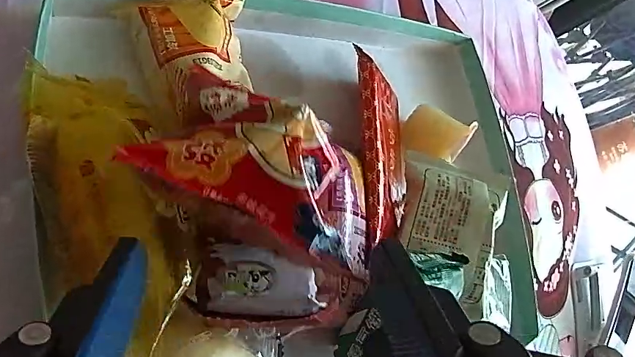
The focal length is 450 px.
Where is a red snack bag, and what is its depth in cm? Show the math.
Location: (276, 185)
Endpoints: (233, 239), (281, 103)
Size in pixels = sqrt((281 - 233)**2 + (239 - 103)**2) = 144 px
Physical size ~ 5.0 cm
Distance from the camera = focal length * physical size / size in pixels = 450 * 5.0 / 144 = 15.6 cm
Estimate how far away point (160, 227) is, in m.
0.147
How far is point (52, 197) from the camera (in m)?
0.146
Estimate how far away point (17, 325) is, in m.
0.153
